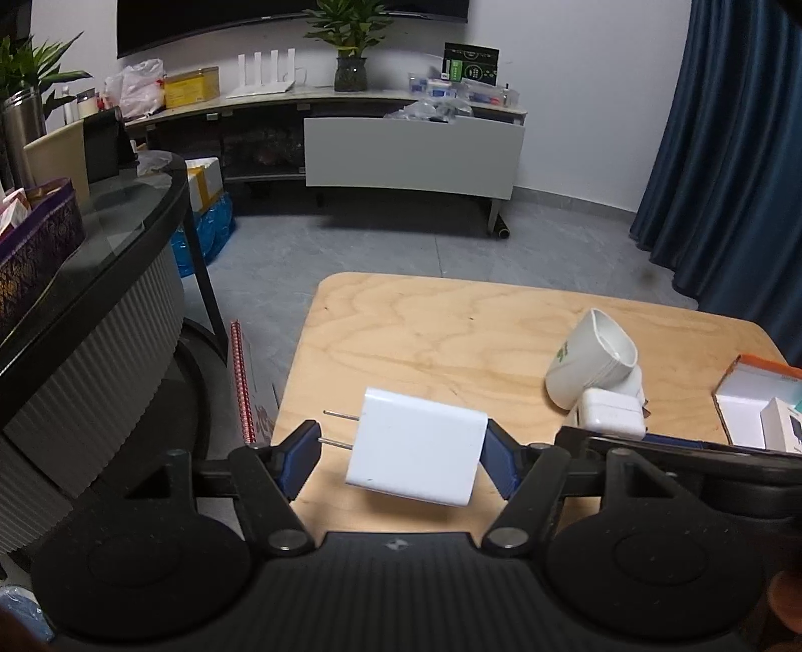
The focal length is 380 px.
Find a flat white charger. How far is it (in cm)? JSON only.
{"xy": [419, 447], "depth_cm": 13.6}
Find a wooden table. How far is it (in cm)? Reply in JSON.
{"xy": [401, 326], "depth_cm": 27.6}
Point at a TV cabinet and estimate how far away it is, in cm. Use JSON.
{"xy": [411, 151], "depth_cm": 91.4}
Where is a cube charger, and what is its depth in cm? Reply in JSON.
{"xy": [609, 414], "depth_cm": 17.6}
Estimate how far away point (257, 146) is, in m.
1.025
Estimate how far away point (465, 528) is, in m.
0.169
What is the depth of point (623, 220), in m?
1.469
